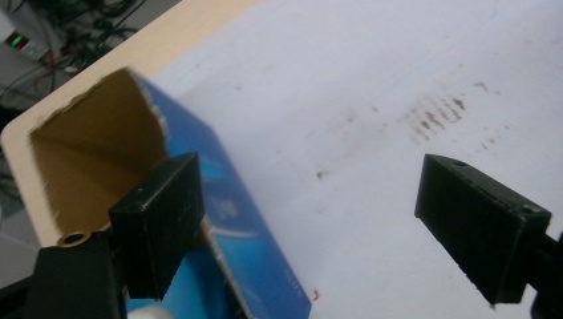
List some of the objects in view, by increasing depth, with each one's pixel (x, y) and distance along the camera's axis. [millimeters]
1. blue cardboard box: [97, 148]; 276 mm
2. black cable: [104, 37]; 1361 mm
3. black cable: [40, 23]; 1374 mm

